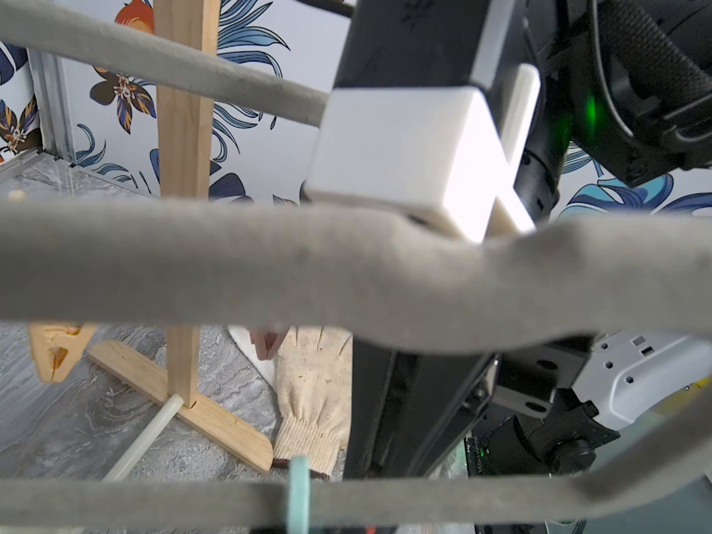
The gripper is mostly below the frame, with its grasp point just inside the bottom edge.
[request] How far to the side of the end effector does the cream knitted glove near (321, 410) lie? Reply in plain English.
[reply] My estimate is 0.4 in to the right.
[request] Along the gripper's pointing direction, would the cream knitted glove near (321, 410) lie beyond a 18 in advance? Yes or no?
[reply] No
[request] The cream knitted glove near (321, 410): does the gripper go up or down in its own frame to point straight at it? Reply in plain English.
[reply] Shift down.
